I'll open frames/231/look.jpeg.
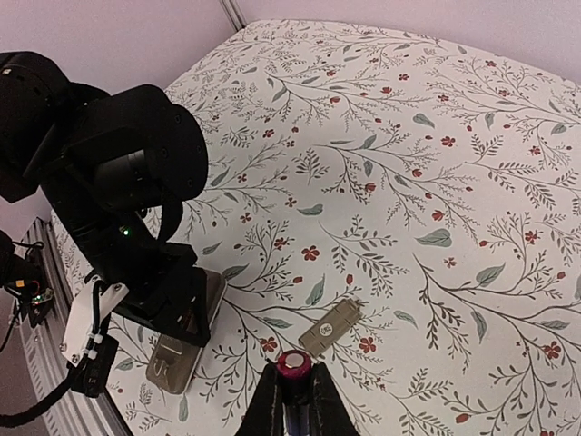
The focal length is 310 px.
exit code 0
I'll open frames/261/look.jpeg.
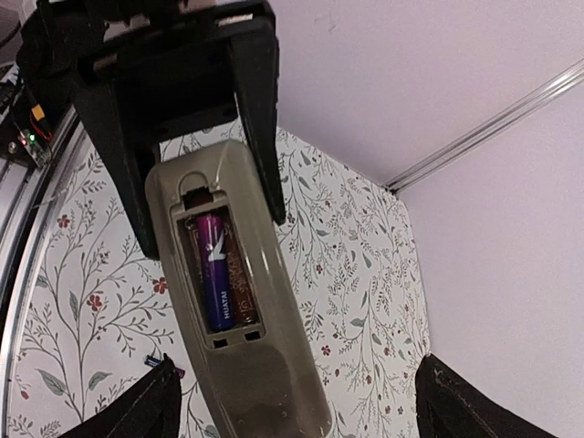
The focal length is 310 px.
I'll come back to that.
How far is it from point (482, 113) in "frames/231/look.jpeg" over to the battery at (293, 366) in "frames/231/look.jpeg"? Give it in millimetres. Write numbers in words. Three hundred seventy-four millimetres
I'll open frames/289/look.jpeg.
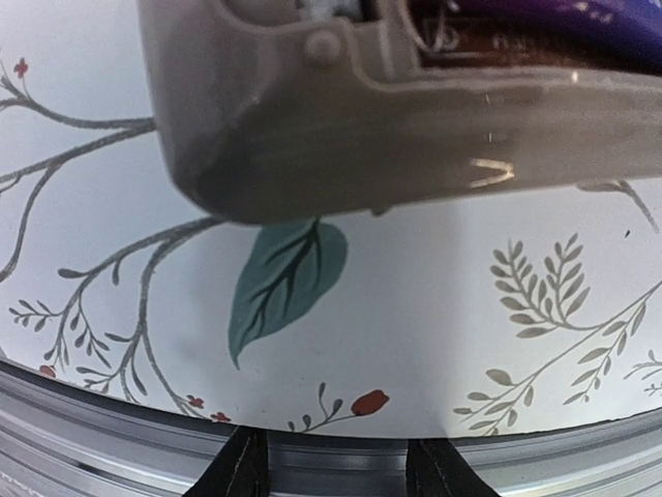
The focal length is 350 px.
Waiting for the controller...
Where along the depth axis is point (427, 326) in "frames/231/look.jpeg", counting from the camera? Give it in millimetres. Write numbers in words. Two hundred twenty-six millimetres
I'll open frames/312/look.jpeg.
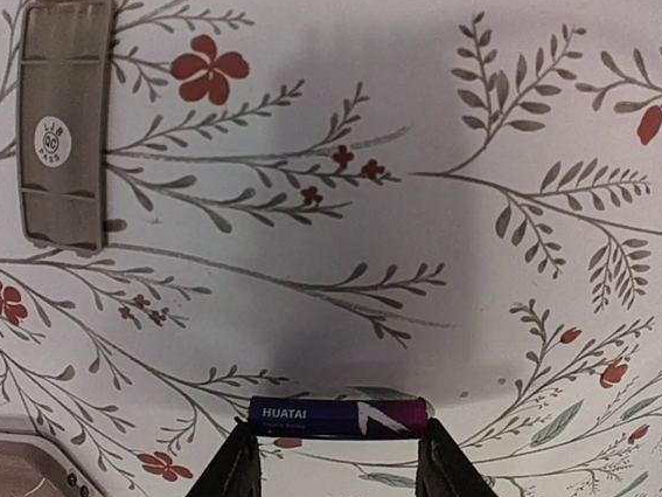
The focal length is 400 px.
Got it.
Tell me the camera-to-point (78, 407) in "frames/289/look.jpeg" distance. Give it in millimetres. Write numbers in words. Ninety-five millimetres
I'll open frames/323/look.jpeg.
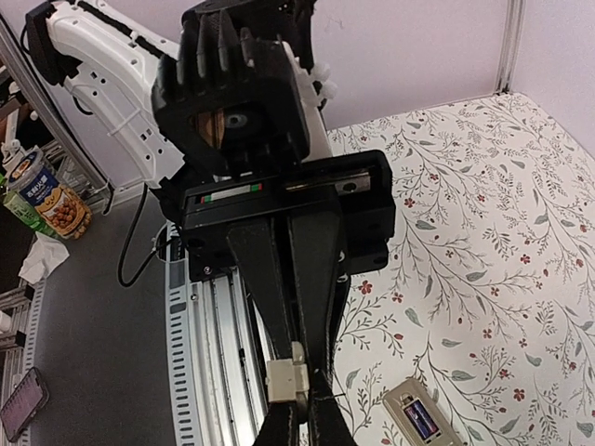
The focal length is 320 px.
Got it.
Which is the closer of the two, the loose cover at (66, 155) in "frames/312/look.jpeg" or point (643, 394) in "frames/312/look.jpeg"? The loose cover at (66, 155) in "frames/312/look.jpeg"
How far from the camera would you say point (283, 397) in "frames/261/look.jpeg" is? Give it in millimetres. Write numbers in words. One hundred one millimetres
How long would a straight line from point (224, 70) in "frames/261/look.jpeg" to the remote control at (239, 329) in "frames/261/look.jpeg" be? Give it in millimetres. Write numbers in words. One hundred twelve millimetres
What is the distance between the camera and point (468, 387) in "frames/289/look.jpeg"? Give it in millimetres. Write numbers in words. Sixty-six millimetres
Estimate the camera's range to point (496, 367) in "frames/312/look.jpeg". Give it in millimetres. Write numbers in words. Ninety-nine millimetres
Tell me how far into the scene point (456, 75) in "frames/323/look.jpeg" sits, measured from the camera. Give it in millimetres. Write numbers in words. Six hundred forty-two millimetres
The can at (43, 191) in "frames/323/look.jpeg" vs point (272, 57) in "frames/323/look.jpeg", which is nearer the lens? Point (272, 57) in "frames/323/look.jpeg"
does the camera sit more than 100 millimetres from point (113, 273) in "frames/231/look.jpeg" Yep
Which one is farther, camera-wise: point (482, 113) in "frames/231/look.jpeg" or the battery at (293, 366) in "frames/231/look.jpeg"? Point (482, 113) in "frames/231/look.jpeg"
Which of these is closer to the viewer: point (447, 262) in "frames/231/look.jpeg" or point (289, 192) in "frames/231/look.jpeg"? Point (447, 262) in "frames/231/look.jpeg"
